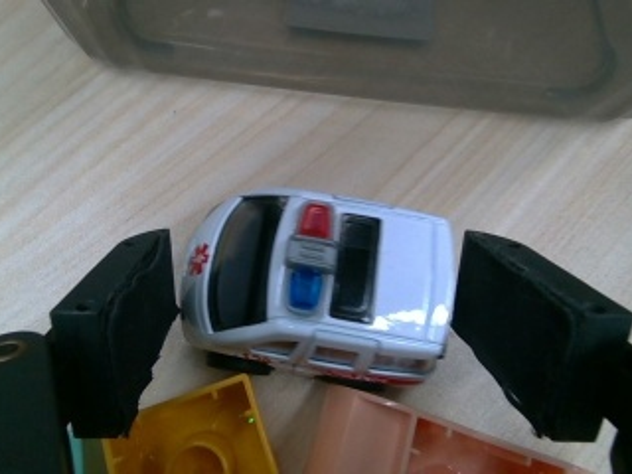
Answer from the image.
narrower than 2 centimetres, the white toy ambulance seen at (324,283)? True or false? false
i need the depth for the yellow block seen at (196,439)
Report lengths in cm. 8.7 centimetres
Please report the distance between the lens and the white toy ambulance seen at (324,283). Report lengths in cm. 7.6 centimetres
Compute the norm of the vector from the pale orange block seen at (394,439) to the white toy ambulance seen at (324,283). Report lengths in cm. 3.9 centimetres
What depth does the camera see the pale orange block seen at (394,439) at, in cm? 8.9 centimetres
